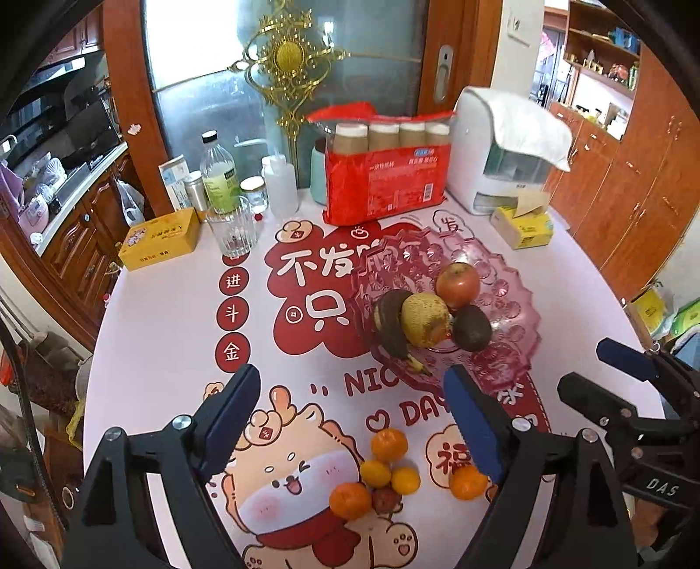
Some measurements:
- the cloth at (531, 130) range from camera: 37.7 cm
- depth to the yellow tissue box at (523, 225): 47.5 cm
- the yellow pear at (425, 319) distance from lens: 31.3 cm
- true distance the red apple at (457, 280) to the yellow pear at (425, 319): 9.6 cm
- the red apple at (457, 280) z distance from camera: 36.3 cm
